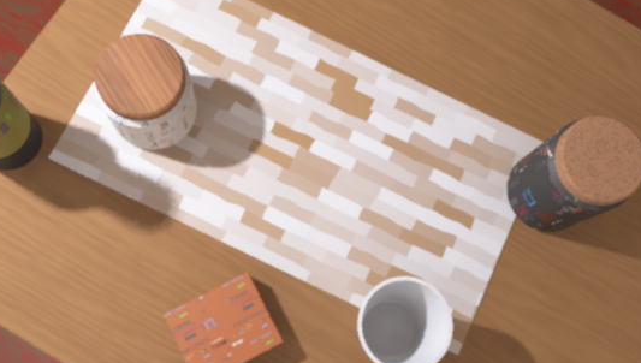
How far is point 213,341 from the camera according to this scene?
643 mm

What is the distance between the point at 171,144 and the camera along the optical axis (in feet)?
2.301

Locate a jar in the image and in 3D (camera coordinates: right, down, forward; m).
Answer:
(146, 90), at (-0.143, -0.074, 0.622)

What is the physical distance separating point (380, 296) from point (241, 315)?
122 mm

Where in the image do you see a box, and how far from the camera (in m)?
(223, 328), 0.647 m

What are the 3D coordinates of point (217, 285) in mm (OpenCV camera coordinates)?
(-94, 95, 684)

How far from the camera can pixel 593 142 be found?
0.604m

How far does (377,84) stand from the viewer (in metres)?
0.741

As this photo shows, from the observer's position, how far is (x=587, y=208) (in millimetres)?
611

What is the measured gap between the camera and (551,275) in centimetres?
71.2

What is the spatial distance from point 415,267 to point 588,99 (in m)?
0.253

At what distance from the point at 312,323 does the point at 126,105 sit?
252mm

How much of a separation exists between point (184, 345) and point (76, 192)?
0.176m

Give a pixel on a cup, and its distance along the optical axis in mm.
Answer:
(404, 325), 684 mm

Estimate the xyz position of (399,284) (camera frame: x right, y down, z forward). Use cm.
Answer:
(6.6, 8.6, 62.3)

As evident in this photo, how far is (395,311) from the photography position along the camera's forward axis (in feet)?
2.252

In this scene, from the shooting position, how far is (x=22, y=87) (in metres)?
0.712
